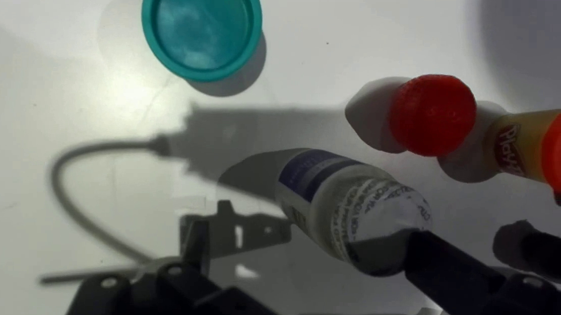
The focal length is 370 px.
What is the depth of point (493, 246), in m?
0.252
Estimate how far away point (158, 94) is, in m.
0.212
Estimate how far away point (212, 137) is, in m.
0.220
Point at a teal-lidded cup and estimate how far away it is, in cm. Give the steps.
Pixel: (203, 35)
Endpoints: (146, 41), (259, 41)
Apparent span = 259 - 146 = 113 px
Physical span ≈ 4.8 cm
Distance = focal length · physical span / apparent span = 370 · 4.8 / 113 = 15.7 cm
